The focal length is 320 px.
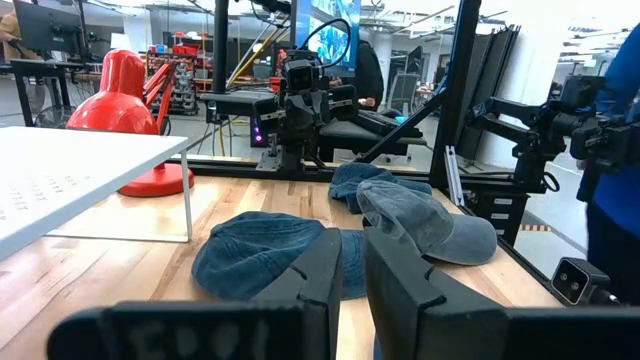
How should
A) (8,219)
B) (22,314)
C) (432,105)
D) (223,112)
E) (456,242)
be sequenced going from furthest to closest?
1. (223,112)
2. (432,105)
3. (456,242)
4. (22,314)
5. (8,219)

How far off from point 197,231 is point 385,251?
1.444 ft

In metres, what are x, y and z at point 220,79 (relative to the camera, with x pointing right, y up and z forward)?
(-0.349, 0.352, 1.101)

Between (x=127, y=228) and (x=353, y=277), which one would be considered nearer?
(x=353, y=277)

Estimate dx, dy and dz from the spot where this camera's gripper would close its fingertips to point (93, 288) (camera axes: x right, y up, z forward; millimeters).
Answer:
(-257, -95, 235)

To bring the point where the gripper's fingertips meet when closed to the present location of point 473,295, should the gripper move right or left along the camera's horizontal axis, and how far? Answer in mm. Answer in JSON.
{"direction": "right", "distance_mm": 19}

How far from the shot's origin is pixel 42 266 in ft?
1.230

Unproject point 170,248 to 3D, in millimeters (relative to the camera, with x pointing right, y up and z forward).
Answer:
(-200, -87, 423)

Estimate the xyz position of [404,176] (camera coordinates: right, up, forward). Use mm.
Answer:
(201, 15, 796)

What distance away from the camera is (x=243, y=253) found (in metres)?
0.366

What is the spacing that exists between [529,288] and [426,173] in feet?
1.469

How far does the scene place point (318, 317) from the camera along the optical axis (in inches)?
2.13

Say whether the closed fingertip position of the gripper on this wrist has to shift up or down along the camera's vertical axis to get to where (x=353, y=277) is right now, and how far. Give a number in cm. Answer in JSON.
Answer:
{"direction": "down", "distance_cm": 9.0}

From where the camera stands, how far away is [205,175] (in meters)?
0.705

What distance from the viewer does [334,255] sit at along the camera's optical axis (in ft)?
0.267

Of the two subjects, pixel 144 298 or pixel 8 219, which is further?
pixel 144 298

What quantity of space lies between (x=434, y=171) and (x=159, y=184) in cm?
60.4

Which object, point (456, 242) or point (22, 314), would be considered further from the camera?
point (456, 242)

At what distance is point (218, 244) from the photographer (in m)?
0.365

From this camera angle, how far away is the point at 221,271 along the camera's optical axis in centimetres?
33.8

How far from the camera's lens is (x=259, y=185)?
2.212ft

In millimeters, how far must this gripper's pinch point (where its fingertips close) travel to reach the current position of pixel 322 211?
472

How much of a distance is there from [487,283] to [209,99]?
2.998 ft

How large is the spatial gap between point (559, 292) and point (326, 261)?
0.426 meters

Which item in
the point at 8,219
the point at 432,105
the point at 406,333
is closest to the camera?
the point at 406,333

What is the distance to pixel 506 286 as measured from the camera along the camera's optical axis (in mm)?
397

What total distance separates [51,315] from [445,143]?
760 mm
